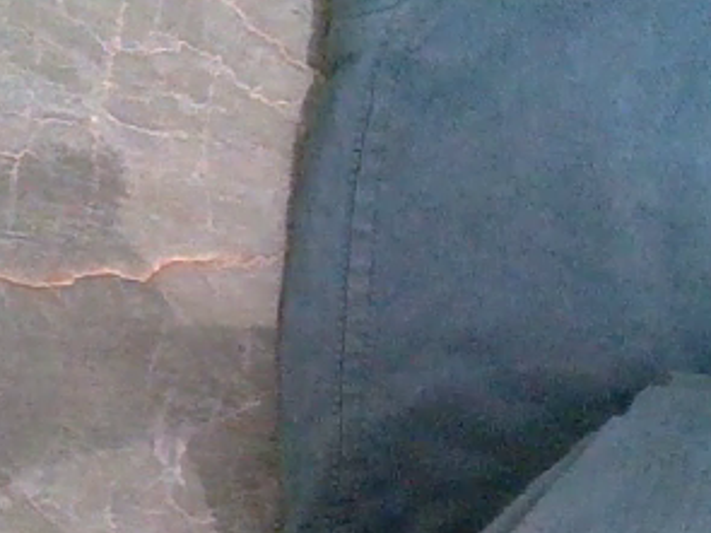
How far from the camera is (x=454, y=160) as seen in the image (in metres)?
0.227

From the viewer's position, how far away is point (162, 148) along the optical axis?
0.677 ft

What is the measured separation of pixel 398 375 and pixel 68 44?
0.103 meters

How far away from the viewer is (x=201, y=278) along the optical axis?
211 millimetres

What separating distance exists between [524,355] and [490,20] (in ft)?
0.260

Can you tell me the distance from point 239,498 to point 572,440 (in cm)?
8.6

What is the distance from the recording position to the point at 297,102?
0.704 ft

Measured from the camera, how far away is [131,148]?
204mm

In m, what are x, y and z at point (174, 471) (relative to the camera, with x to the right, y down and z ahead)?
(-0.041, 0.047, 0.211)

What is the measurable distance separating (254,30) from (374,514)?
0.114m

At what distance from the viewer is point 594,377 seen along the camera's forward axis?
9.50 inches

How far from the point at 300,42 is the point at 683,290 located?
0.116 metres

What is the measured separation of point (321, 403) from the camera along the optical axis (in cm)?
22.0

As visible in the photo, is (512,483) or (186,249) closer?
(186,249)

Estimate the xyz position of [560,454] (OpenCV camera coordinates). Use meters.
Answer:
(0.052, 0.048, 0.239)

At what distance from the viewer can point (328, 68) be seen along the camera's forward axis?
0.709 ft

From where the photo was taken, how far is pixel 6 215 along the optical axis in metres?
0.198

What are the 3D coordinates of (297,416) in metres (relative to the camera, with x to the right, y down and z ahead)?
(-0.014, 0.035, 0.219)

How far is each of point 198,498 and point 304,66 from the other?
0.100 metres
